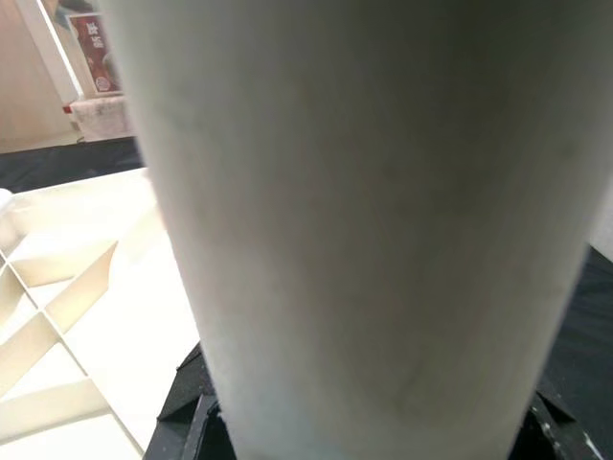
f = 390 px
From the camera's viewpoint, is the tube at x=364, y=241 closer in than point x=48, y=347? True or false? True.
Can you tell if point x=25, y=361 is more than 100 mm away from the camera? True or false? True.
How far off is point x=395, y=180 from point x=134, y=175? My estimate is 45.9 cm.
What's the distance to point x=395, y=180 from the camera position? Maybe 4.3 cm.
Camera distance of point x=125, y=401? It's 23.7 cm away.
